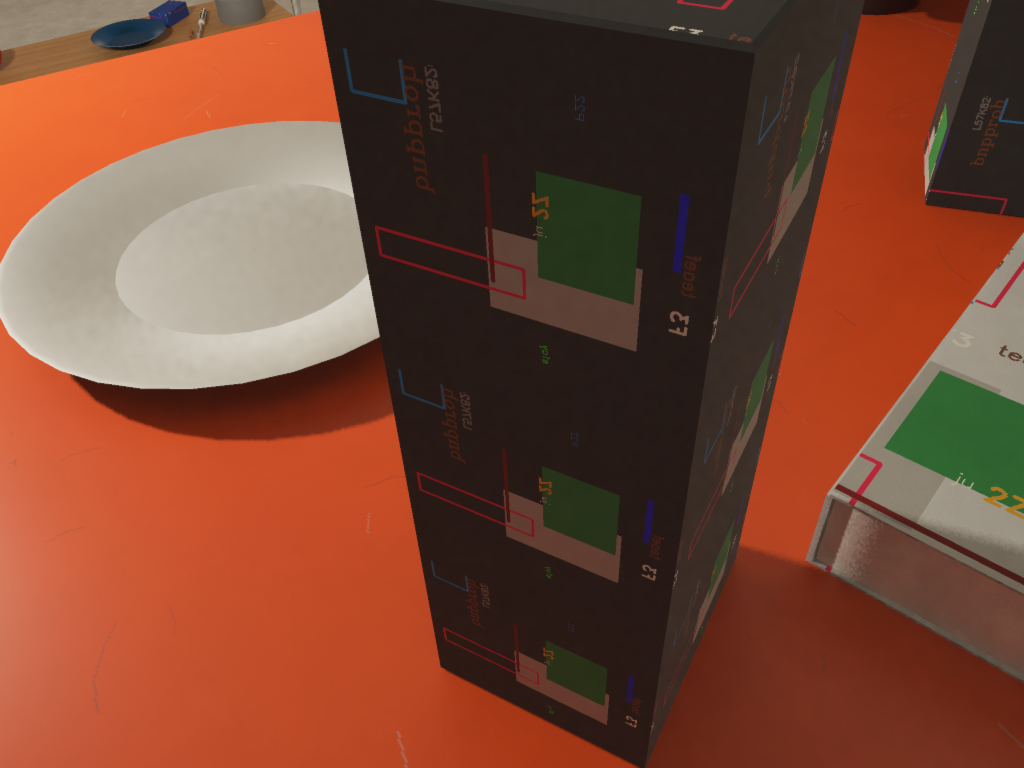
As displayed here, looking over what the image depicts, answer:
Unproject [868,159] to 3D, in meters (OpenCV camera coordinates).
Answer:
(0.194, -0.122, 0.475)

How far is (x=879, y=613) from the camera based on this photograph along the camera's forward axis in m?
0.272

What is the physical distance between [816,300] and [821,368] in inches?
1.79

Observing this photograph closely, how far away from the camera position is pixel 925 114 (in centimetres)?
51.0

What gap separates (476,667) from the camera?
0.251 m

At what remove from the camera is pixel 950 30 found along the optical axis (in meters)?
0.597

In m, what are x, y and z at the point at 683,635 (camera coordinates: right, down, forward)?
(0.044, 0.064, 0.223)

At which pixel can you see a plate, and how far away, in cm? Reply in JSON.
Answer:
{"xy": [197, 263], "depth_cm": 41.9}

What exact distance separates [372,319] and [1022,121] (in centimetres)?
30.8

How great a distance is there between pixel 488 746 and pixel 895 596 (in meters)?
0.134

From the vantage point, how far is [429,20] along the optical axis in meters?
0.123

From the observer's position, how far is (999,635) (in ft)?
0.828

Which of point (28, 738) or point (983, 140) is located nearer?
point (28, 738)

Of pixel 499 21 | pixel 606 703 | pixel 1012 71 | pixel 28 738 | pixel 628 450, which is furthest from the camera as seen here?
pixel 1012 71

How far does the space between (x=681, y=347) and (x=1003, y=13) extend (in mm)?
334

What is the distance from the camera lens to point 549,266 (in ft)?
0.461

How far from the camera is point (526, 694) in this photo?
24.6 centimetres
